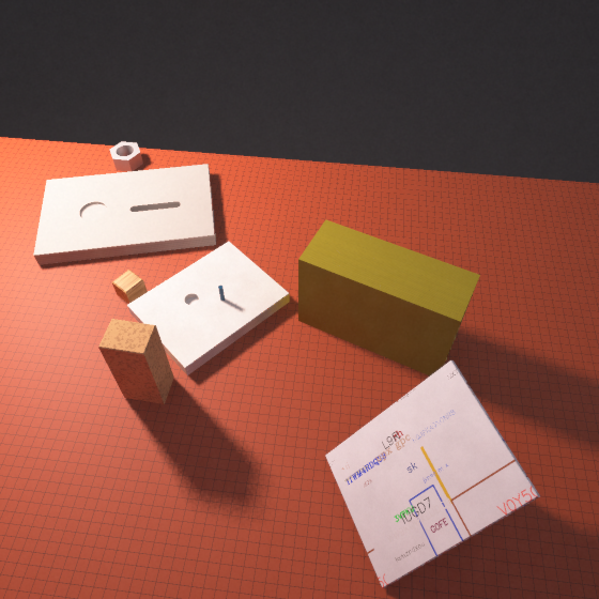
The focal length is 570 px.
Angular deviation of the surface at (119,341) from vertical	90°
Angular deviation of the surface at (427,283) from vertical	90°
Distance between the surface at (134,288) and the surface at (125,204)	146mm
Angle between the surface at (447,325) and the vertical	0°
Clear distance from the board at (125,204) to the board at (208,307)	18mm
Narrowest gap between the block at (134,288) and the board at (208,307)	7mm
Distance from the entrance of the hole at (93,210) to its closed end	4mm
